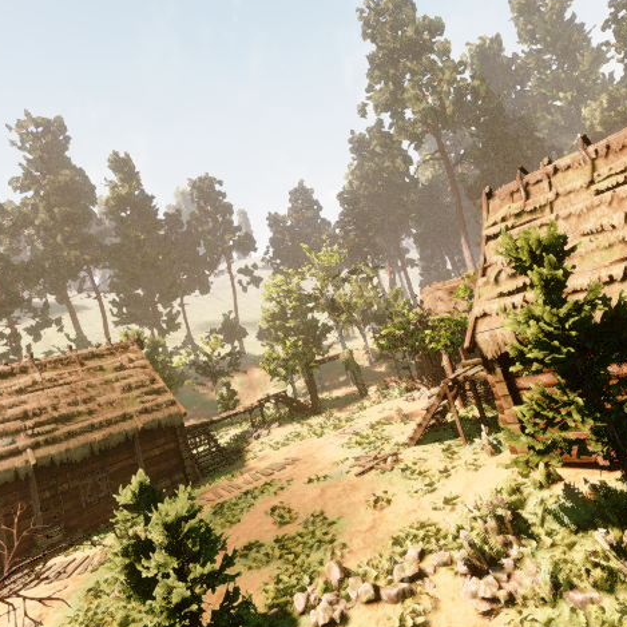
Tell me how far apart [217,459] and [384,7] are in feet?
232

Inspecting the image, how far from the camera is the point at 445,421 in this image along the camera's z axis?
17.2 metres

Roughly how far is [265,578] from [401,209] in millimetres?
70649

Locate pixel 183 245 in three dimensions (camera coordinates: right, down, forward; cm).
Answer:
(-1924, -1040, 6358)

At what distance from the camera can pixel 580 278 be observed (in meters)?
9.91

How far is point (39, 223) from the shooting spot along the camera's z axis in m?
54.3

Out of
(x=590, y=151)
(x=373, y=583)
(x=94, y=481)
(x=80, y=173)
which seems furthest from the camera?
(x=80, y=173)

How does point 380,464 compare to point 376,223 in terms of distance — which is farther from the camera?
point 376,223

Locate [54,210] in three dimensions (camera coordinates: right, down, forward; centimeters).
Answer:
(-3195, -1291, 5270)

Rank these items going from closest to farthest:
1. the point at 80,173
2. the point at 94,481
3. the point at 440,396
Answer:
the point at 440,396
the point at 94,481
the point at 80,173

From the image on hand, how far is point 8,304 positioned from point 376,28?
212 feet

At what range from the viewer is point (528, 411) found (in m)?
7.42

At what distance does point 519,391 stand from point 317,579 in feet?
22.3

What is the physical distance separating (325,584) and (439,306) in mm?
20938

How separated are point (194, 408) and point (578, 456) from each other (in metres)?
44.8

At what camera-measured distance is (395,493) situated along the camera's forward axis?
13057 millimetres

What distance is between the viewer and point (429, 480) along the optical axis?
12.9m

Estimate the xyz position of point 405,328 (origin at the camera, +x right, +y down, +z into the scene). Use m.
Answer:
(5.82, 0.82, 26.85)

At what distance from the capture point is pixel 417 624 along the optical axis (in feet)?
28.6

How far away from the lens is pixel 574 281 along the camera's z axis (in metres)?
10.0

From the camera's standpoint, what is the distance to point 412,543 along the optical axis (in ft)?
35.2

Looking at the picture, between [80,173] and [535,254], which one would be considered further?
[80,173]

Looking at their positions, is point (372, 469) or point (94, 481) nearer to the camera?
point (372, 469)
